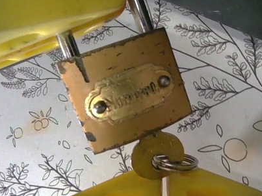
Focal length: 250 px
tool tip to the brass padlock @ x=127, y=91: 0.044 m
